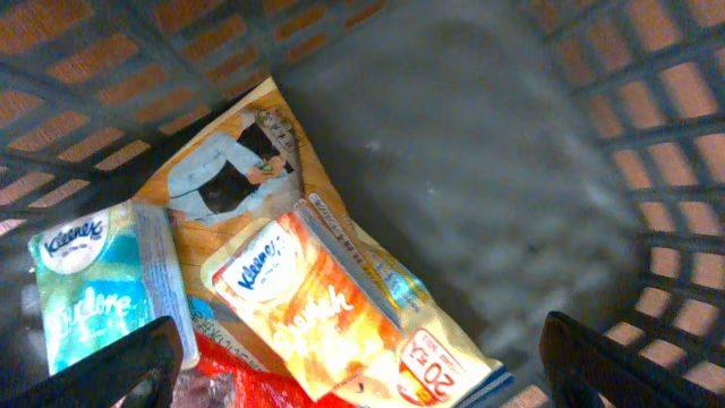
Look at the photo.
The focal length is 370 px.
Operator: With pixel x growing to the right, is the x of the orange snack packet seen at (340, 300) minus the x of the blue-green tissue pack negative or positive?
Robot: Positive
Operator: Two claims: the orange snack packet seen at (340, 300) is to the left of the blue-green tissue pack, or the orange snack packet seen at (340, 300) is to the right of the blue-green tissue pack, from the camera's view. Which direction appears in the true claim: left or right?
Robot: Right
